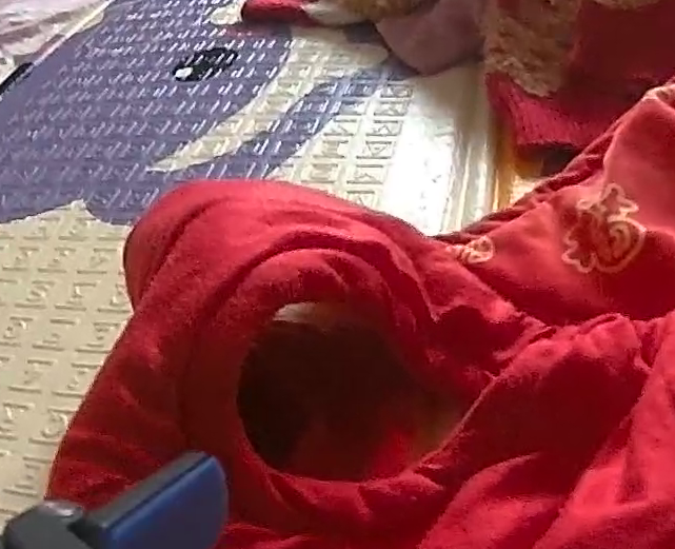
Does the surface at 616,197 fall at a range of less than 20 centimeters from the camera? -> No.
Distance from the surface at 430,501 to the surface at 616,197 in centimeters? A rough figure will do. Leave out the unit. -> 15
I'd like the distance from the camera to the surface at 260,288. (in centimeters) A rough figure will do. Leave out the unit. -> 23
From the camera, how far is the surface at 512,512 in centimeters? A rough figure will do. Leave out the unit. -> 21
